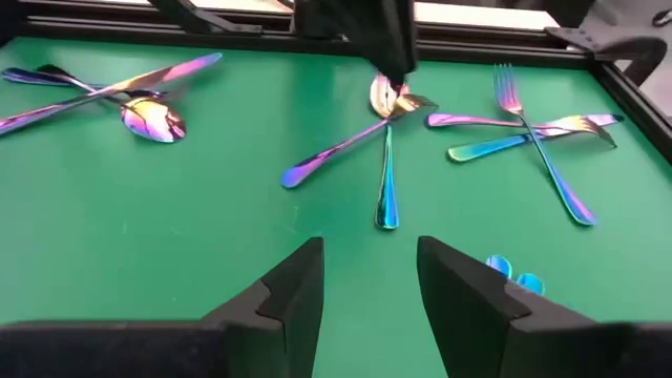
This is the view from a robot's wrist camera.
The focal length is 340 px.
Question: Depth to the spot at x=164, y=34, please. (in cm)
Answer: 39.9 centimeters

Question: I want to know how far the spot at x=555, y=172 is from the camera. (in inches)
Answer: 12.4 inches

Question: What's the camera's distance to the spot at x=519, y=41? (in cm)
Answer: 45.7 centimeters

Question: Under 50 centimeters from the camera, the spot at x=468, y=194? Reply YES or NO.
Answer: YES

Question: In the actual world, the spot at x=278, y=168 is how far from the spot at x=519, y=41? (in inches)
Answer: 15.2 inches

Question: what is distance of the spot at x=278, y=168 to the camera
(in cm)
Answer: 29.6 centimeters

